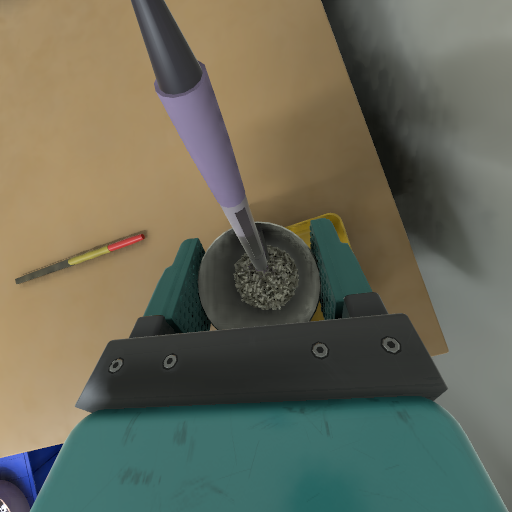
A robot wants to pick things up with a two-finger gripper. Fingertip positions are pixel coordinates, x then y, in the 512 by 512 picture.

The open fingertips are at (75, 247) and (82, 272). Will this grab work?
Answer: Yes

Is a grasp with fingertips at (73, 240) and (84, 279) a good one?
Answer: Yes

